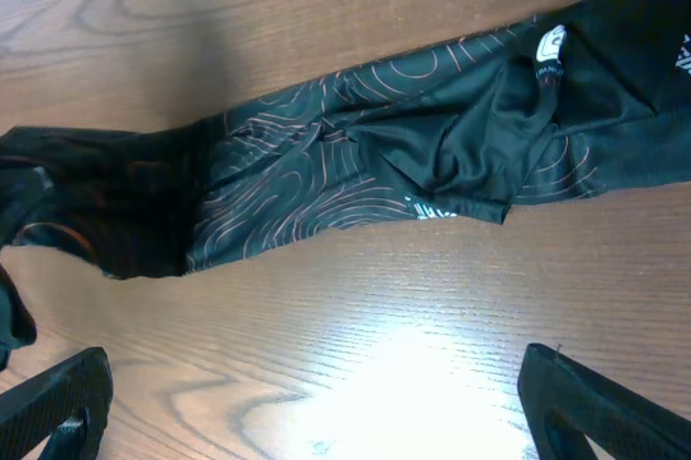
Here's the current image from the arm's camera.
Please report the left/right offset of the dark jersey at x=562, y=107 from the gripper. Round it. Answer: 6 in to the right
how far is the white logo at x=550, y=44 off the gripper line vertically in the hand cam
Round it. Answer: 3 in up
As the gripper's camera sees it, which way, up or down, to aim at the dark jersey at x=562, y=107? Answer: Up
Forward gap along the gripper's pointing direction between gripper tips and the dark jersey at x=562, y=107? Round it. Answer: 8 in
